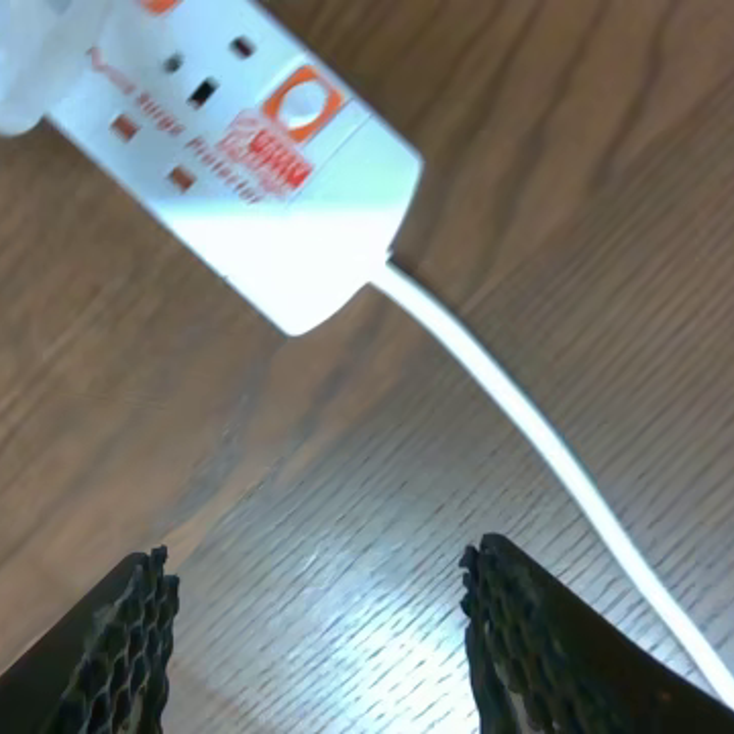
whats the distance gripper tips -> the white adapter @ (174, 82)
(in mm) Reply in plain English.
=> Straight-line range from the fingertips to the white adapter @ (174, 82): 154 millimetres.
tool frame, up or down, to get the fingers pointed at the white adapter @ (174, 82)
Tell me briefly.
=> You'd move up.
